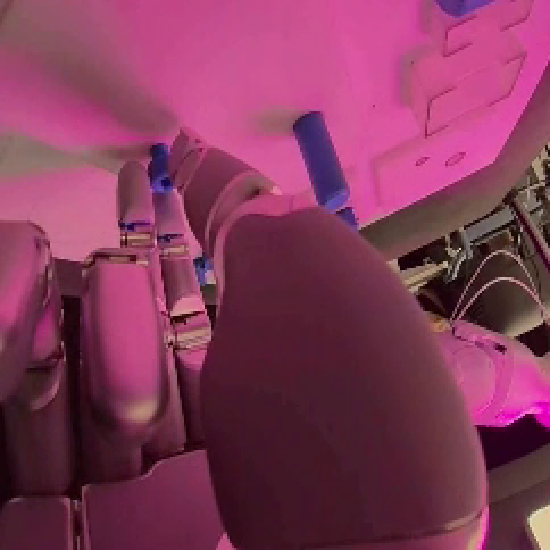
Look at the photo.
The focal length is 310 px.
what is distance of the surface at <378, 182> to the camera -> 261 mm.
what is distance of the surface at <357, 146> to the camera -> 205 mm.
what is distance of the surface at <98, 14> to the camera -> 70 mm.
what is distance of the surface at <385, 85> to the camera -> 155 mm.
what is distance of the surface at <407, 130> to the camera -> 207 mm.
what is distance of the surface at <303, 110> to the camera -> 148 mm.
